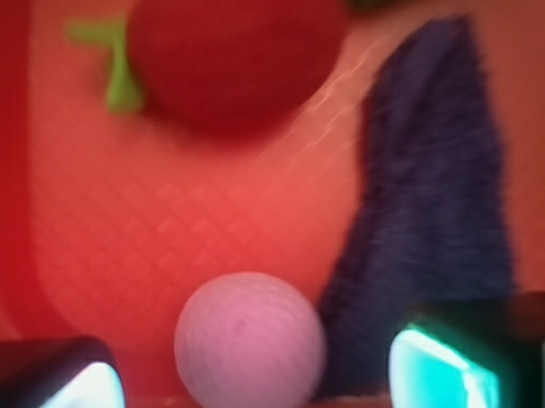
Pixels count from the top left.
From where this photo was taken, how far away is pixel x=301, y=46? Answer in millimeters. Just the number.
90

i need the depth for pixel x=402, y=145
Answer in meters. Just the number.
0.114

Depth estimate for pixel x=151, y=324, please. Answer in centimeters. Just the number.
11.5

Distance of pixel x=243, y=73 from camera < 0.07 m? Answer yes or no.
No.

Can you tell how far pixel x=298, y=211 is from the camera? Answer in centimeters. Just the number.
11.9

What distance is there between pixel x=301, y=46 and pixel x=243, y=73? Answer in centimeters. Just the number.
1.5

